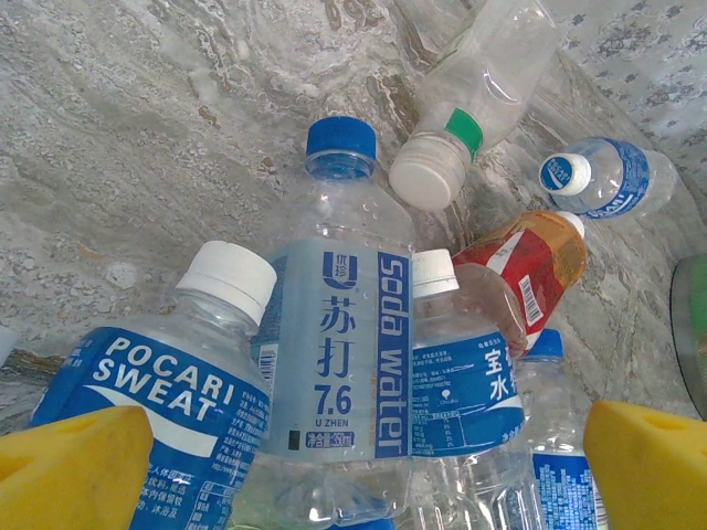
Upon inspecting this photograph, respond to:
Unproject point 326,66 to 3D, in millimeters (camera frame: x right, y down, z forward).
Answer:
(-19, -114, 246)

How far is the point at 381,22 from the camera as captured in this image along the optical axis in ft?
0.927

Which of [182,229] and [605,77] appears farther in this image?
[605,77]

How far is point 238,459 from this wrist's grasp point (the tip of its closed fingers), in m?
0.050

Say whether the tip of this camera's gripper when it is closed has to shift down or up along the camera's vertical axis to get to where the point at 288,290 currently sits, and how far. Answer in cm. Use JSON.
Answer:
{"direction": "up", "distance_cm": 2.6}

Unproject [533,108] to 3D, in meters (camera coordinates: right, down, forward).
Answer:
(0.154, -0.139, 0.382)

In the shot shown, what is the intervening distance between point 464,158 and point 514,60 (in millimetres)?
77

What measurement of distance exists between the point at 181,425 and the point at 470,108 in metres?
0.218

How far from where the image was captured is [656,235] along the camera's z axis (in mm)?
497

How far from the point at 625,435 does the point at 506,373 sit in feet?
0.369

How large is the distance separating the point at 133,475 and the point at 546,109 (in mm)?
421

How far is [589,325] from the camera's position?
1.200ft

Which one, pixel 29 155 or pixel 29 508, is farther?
pixel 29 155

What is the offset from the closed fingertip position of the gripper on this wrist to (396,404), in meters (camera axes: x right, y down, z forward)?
(0.012, 0.016, 0.065)

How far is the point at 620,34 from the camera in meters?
0.456

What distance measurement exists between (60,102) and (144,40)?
4.8 cm

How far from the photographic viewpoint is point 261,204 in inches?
8.09

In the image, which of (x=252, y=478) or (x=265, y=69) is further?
(x=265, y=69)

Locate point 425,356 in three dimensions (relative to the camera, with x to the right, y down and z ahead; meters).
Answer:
(0.029, 0.039, 0.185)

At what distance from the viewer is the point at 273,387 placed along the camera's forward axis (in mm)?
151

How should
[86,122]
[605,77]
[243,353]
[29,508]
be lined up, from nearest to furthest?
1. [29,508]
2. [243,353]
3. [86,122]
4. [605,77]

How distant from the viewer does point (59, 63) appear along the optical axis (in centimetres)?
16.5

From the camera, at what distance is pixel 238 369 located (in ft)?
0.411

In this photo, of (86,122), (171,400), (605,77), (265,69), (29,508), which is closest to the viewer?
(29,508)

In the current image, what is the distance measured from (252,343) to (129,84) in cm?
12.0

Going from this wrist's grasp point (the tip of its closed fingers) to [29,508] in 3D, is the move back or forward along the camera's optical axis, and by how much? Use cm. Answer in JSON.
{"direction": "back", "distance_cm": 3.0}

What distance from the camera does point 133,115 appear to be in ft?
0.585
